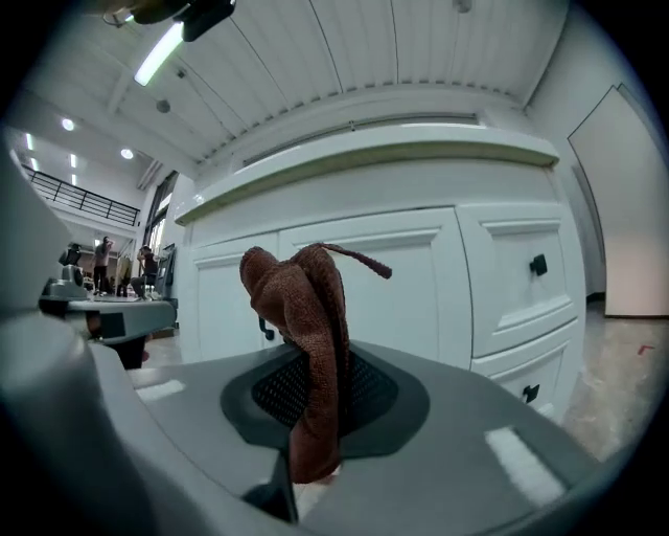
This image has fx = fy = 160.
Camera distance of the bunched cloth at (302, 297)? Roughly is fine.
80 millimetres
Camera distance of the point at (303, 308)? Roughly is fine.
79 millimetres
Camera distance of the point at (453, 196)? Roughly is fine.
203 millimetres
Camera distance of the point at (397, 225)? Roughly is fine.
218 millimetres
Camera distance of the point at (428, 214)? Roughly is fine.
208 millimetres
